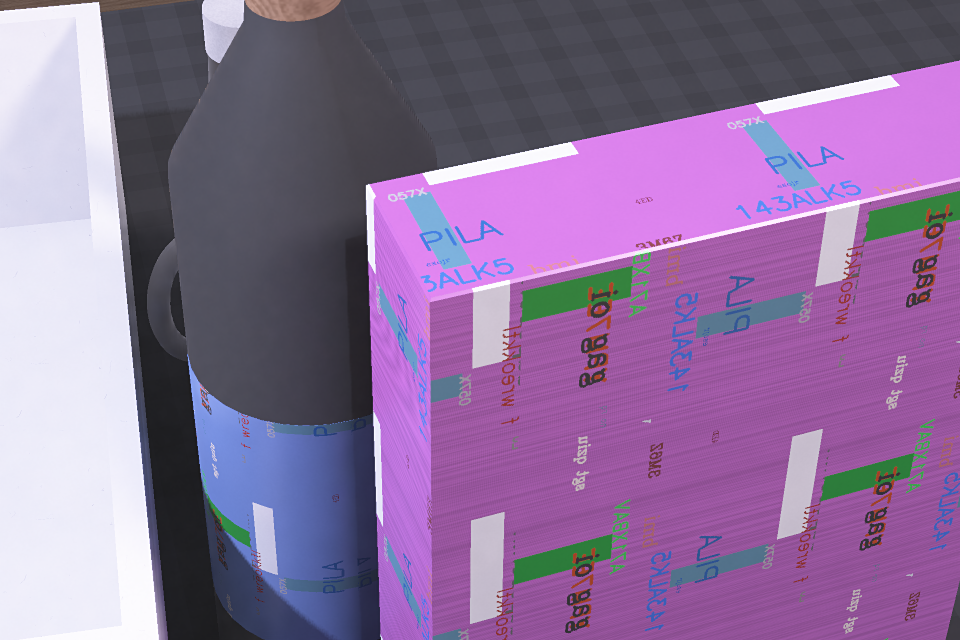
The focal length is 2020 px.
**Identify whichever of the spot at pixel (907, 152) and the spot at pixel (955, 616) lies farther from the camera.**
spot at pixel (955, 616)

**What is the distance between the camera and the spot at pixel (731, 281), in cm? Digits only.**
58.4

**For this image, determine the depth of the spot at pixel (50, 297). [cm] Digits only.**
96.5

**The spot at pixel (911, 543) or the spot at pixel (77, 559), farther from camera?**
spot at pixel (77, 559)

**Checking: how far is the spot at pixel (292, 463) from my camera right now, in cm? Digits only.**
68.9

